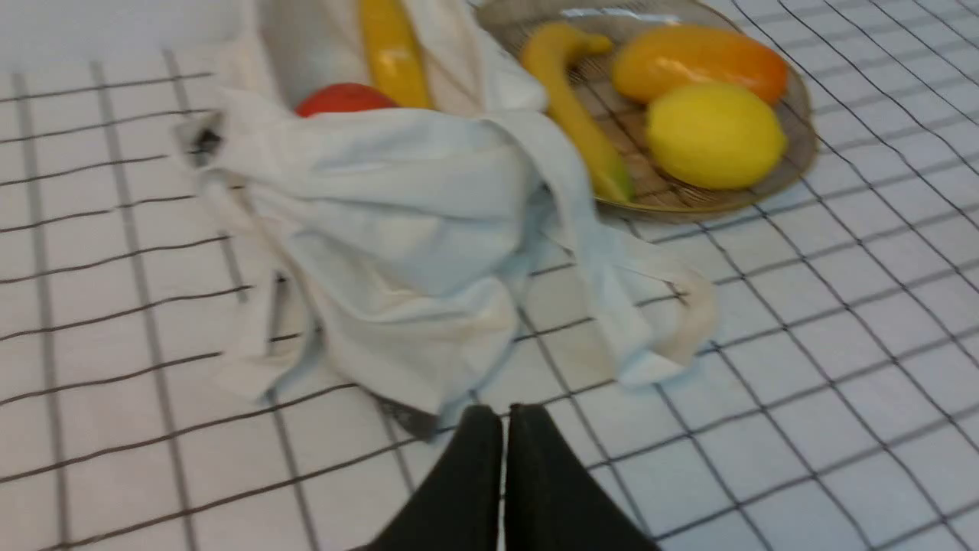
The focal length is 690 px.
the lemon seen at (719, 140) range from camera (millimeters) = 416
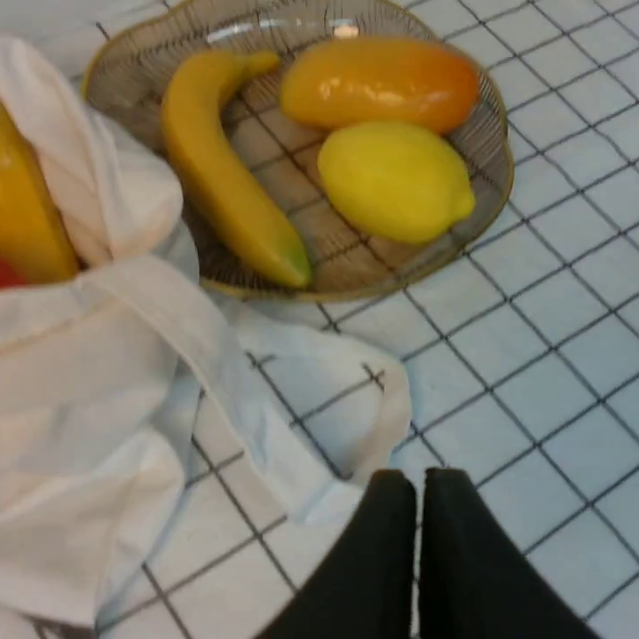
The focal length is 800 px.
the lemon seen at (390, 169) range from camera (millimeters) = 425
